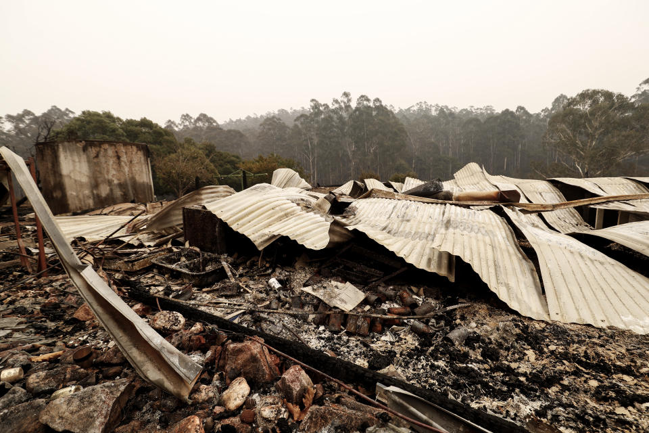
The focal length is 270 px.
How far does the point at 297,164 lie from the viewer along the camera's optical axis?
28.1 meters

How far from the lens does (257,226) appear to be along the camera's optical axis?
12.2ft

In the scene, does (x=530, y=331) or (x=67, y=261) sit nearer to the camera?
(x=67, y=261)

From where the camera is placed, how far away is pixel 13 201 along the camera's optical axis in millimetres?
3225

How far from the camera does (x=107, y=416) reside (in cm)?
136

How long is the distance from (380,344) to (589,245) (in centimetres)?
297

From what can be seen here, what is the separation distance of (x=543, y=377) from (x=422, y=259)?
1.28 metres

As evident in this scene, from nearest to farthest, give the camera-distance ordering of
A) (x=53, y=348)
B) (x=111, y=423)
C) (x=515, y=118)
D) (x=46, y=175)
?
(x=111, y=423)
(x=53, y=348)
(x=46, y=175)
(x=515, y=118)

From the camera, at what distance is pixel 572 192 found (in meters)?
6.63

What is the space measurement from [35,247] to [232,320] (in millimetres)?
4462

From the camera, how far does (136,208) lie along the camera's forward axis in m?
8.66

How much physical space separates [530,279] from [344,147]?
44609 millimetres

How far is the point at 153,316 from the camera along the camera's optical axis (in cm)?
252

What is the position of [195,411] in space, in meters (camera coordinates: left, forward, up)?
(0.74, 1.52, -1.11)

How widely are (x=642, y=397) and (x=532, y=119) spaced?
67285 mm

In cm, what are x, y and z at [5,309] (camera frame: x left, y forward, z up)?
(317, 264, -92)

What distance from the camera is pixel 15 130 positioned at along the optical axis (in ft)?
142

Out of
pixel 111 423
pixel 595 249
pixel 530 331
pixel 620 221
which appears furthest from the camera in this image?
pixel 620 221

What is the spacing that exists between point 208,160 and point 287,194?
68.0 feet

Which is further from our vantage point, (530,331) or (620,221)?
(620,221)

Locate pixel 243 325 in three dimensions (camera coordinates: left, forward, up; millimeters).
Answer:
(696, 2293, -941)

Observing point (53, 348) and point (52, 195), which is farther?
point (52, 195)

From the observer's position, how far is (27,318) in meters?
2.46
